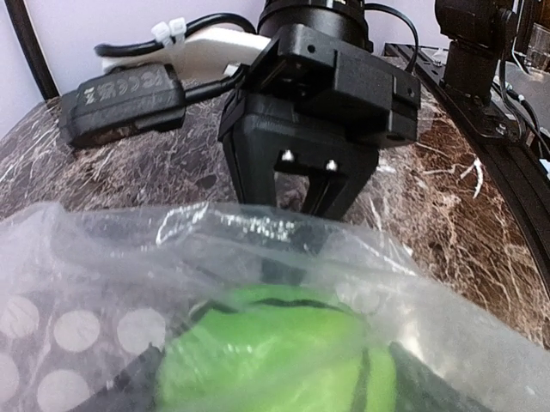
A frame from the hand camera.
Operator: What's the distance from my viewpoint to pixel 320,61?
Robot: The camera is separated from pixel 320,61 by 9 centimetres.
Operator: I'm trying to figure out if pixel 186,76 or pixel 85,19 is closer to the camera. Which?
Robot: Between pixel 186,76 and pixel 85,19, the one more in the foreground is pixel 186,76.
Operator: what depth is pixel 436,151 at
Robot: The distance from the camera to pixel 436,151 is 23 centimetres.
